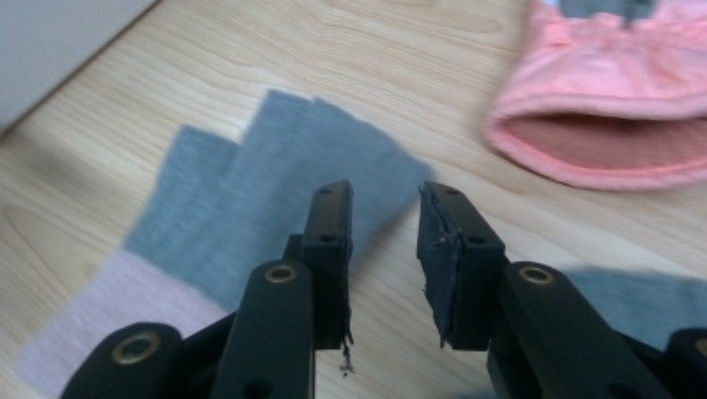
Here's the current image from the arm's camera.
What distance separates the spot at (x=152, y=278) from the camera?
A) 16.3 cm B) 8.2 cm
A)
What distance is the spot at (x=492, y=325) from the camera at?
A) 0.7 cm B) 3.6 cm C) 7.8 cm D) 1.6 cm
C)
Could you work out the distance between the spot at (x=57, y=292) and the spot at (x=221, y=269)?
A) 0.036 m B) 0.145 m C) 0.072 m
C)
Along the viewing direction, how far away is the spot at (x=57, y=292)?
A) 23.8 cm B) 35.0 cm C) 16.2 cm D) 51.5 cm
C)
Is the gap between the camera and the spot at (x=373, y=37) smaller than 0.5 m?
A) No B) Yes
B)
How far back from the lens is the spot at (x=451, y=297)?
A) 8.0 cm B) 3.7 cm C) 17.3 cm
A)
